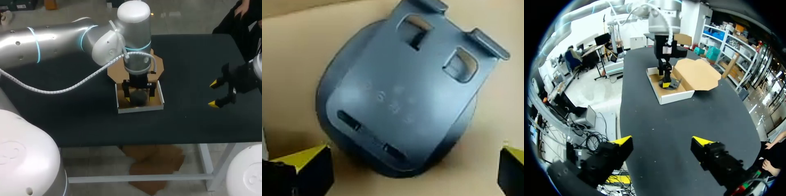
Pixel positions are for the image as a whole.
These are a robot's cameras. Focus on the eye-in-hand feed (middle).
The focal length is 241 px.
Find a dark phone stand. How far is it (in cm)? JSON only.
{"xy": [402, 96], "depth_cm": 10.9}
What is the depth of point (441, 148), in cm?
12.4
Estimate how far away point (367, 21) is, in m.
0.131
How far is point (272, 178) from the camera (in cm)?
6.3
